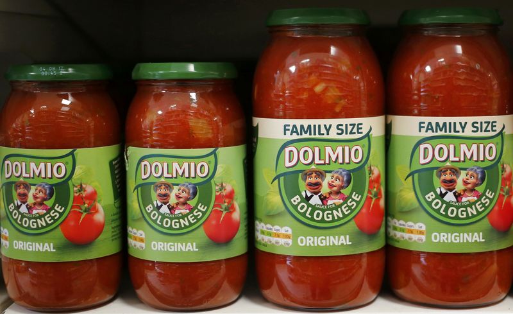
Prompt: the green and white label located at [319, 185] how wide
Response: About 0.084 m.

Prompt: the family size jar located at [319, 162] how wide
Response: About 0.080 m.

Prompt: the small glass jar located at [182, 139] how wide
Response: About 0.072 m.

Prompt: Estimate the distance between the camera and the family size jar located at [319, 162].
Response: About 0.642 m.

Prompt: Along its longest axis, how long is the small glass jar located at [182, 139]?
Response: About 0.153 m.

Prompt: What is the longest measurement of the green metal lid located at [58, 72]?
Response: About 0.067 m.

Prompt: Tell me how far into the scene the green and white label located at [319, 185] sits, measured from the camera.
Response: About 0.643 m.

